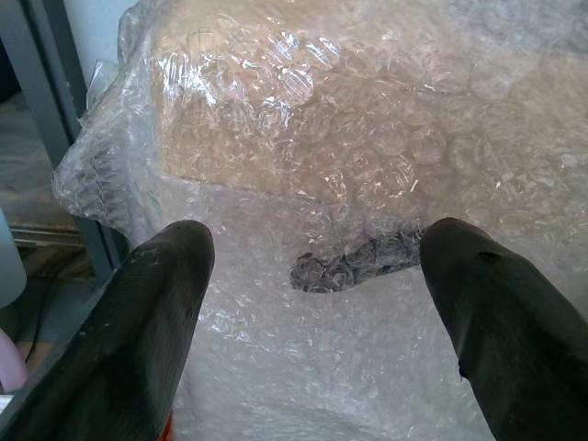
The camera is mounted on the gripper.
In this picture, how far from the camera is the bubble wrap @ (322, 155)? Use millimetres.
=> 111 millimetres
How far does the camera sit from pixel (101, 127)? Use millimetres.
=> 128 millimetres
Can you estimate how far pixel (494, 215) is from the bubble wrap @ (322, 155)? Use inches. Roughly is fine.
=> 2 inches
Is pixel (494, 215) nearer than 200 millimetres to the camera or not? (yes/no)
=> Yes
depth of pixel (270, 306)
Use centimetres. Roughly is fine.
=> 15 centimetres
